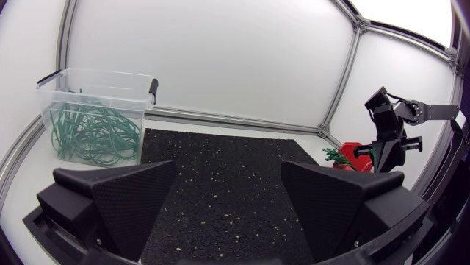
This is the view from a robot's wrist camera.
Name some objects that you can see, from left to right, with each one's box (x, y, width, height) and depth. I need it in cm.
1. black speckled rubber mat: [142, 129, 175, 136], 31.7 cm
2. green cord: [322, 148, 35, 23], 47.5 cm
3. red container: [333, 142, 40, 30], 57.4 cm

